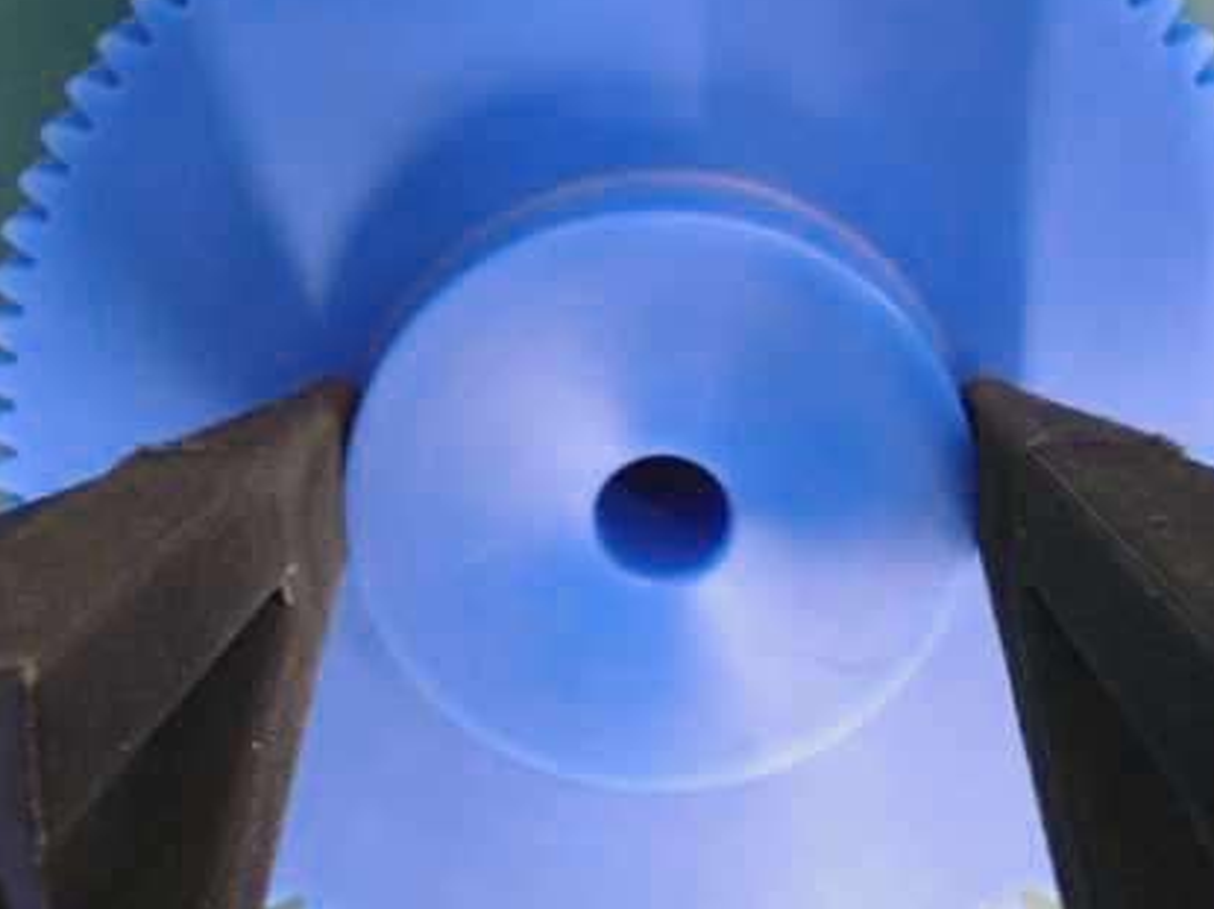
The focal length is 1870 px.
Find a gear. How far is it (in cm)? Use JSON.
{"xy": [658, 133], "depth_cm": 15.6}
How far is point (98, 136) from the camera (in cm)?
15.6
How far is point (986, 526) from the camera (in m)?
0.161
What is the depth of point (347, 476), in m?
0.155
